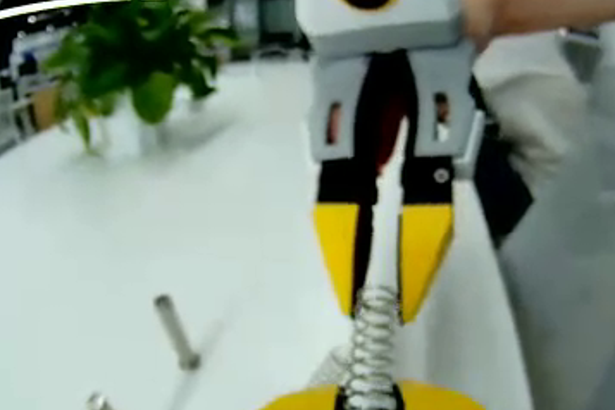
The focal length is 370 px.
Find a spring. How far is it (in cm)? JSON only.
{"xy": [369, 390], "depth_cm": 11.0}
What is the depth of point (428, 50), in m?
0.16
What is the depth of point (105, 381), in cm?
18.7
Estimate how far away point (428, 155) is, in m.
0.15
